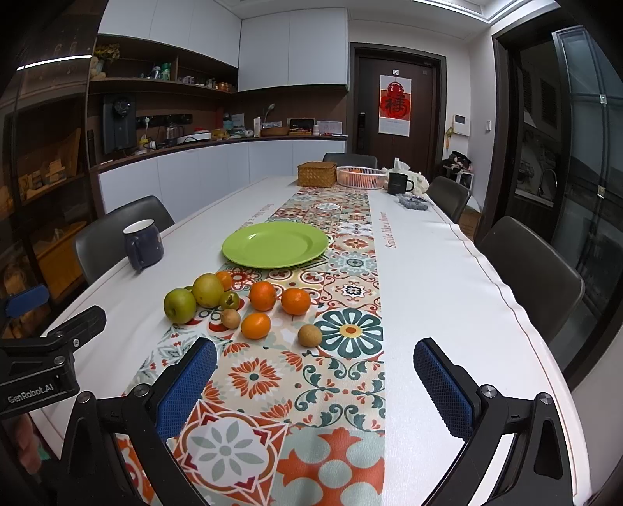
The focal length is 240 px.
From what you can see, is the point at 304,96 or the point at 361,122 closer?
the point at 304,96

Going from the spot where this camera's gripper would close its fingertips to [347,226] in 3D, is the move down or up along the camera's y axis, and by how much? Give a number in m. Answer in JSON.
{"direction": "up", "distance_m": 0.145}

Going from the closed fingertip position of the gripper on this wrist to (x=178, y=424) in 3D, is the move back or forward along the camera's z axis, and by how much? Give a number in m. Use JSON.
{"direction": "back", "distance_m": 0.065}

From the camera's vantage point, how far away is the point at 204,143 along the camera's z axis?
1.351 m

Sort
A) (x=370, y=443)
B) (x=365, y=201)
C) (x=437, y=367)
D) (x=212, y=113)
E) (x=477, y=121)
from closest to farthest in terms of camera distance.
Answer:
(x=437, y=367)
(x=370, y=443)
(x=365, y=201)
(x=477, y=121)
(x=212, y=113)

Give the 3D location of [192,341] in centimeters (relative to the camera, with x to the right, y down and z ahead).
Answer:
(-16.1, 9.6, 27.6)

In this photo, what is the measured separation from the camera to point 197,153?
1325 mm

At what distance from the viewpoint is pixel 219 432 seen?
0.577 ft

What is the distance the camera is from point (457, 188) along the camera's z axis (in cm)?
80.3

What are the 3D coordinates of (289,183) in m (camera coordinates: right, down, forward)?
(-0.125, -0.418, 1.134)

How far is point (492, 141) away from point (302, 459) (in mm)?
2259

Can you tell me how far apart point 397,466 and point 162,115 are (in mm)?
2156

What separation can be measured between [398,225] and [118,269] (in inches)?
29.37

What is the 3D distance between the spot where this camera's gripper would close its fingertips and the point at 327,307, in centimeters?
21.8

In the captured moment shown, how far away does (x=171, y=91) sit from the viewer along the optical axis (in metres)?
1.225

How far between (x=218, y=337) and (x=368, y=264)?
0.302 m

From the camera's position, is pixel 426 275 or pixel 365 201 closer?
pixel 426 275

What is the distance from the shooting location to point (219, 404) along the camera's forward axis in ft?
0.666

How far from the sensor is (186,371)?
7.9 cm

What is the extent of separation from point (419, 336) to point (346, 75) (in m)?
2.123

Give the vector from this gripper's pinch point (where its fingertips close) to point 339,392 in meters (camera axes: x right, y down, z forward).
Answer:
(0.024, 0.093, 0.095)

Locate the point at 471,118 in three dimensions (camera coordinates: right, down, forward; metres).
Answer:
(1.550, -1.481, 1.653)

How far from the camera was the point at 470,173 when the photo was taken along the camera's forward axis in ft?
5.761

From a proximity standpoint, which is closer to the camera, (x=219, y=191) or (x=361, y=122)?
(x=219, y=191)

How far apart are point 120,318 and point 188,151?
1326mm

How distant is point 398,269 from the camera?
0.441m

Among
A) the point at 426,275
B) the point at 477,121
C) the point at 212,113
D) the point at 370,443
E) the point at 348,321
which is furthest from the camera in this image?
the point at 212,113
